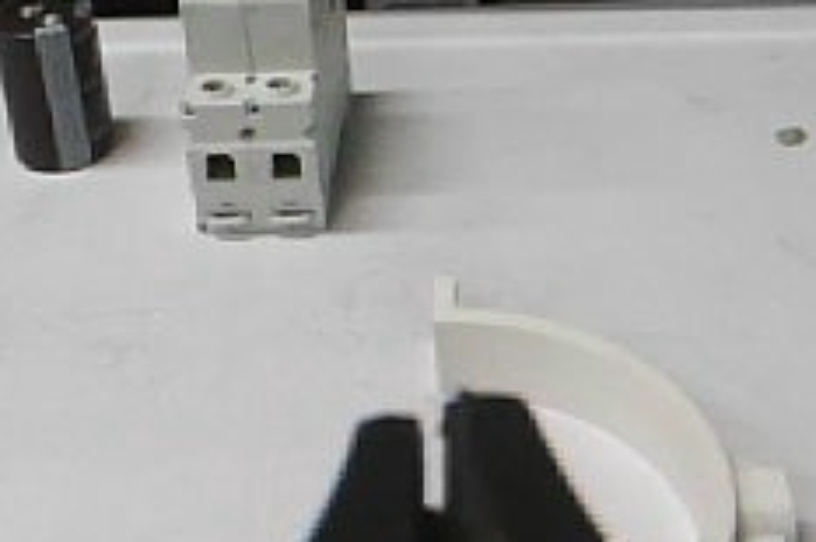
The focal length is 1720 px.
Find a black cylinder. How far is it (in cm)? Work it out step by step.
Pixel: (50, 82)
Endpoints: (0, 93), (103, 73)
Apparent size = √((103 − 0)² + (93 − 73)²) = 105 px
True size ≈ 3.0 cm
Distance from the camera = focal length × true size ÷ apparent size = 1720 × 3.0 ÷ 105 = 49.1 cm
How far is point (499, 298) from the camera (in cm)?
44.0
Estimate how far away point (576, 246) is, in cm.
45.9
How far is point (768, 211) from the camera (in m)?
0.466
